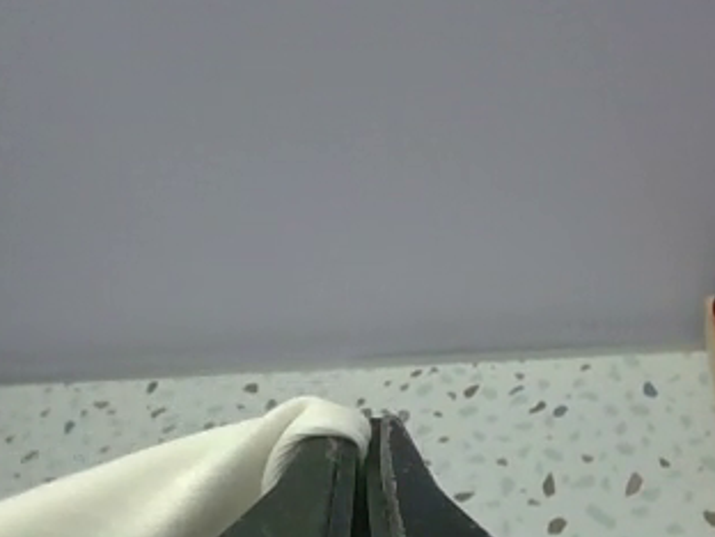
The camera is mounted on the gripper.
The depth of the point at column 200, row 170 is 89.8 cm.
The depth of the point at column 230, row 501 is 15.2 cm.
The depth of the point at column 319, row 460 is 11.6 cm.
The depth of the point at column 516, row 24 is 75.4 cm.
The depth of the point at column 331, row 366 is 100.0 cm.
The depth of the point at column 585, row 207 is 85.0 cm.
